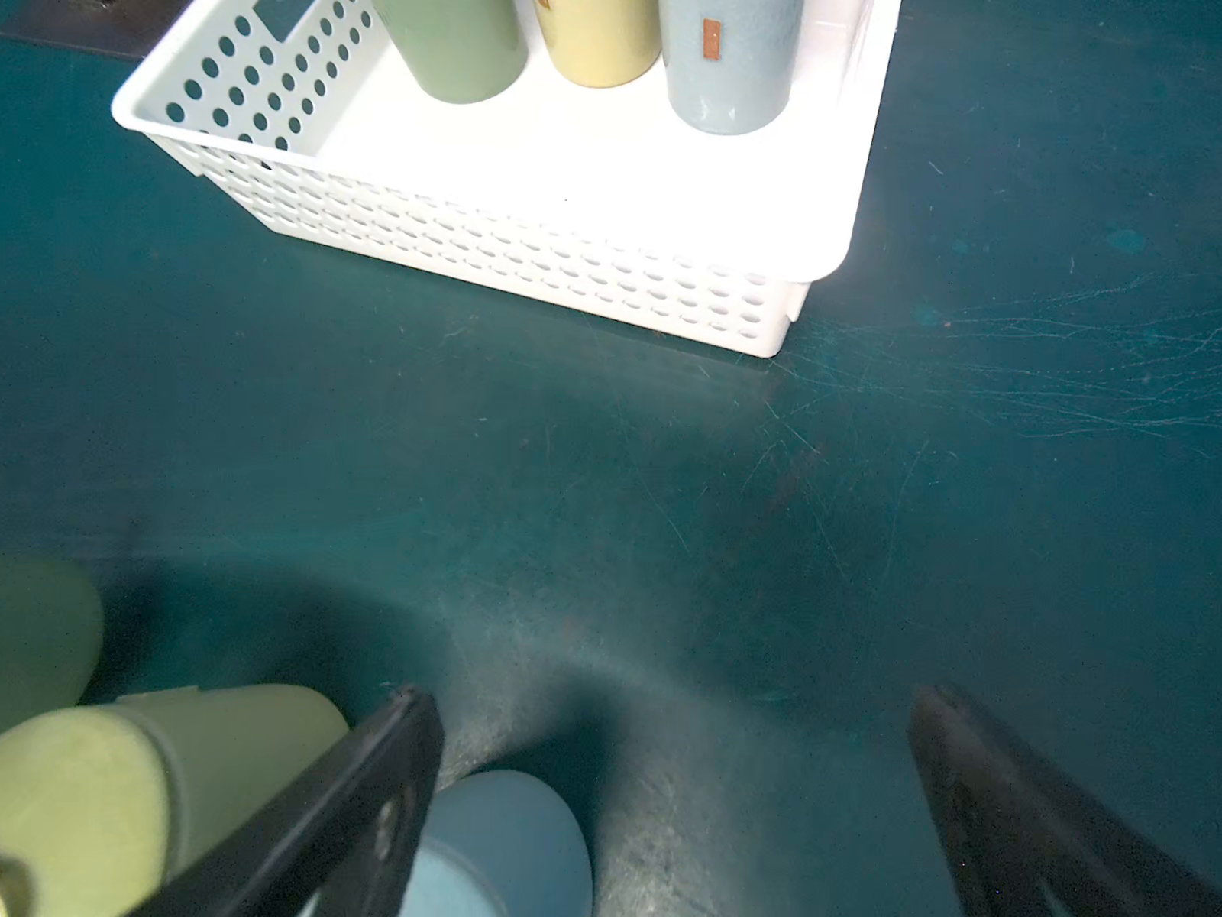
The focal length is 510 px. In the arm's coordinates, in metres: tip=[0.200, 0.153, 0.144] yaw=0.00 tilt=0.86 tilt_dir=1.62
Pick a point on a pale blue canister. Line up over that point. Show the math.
Pale blue canister: pixel (729, 43)
Spot straight below the gripper: (687, 696)
Offset right in the image ≈ 0.027 m
Offset up in the image ≈ 0.288 m
Image right, in the arm's axes = (cos(yaw), sin(yaw)) = (cos(0.00), sin(0.00)) = (1.000, 0.000)
Image up, in the arm's axes = (-sin(yaw), cos(yaw)) = (0.000, 1.000)
Move = offset right * image right + offset up * image up = 0.027 * (1.000, 0.000) + 0.288 * (0.000, 1.000) = (0.027, 0.288) m
New position = tip + move = (0.200, 0.153) + (0.027, 0.288) = (0.227, 0.441) m
Length of the move = sqrt(0.027^2 + 0.288^2) = 0.289 m
Lined up to begin with (within 0.02 m)? 0.289 >= 0.02, so no
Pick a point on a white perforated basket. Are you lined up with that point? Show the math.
White perforated basket: pixel (551, 192)
Spot straight below the gripper: (687, 696)
Offset right in the image ≈ -0.080 m
Offset up in the image ≈ 0.262 m
Image right, in the arm's axes = (cos(yaw), sin(yaw)) = (cos(0.00), sin(0.00)) = (1.000, 0.000)
Image up, in the arm's axes = (-sin(yaw), cos(yaw)) = (0.000, 1.000)
Move = offset right * image right + offset up * image up = -0.080 * (1.000, 0.000) + 0.262 * (0.000, 1.000) = (-0.080, 0.262) m
New position = tip + move = (0.200, 0.153) + (-0.080, 0.262) = (0.120, 0.415) m
Length of the move = sqrt((-0.080)^2 + 0.262^2) = 0.274 m
Lined up (within 0.02 m)? 0.274 >= 0.02, so no
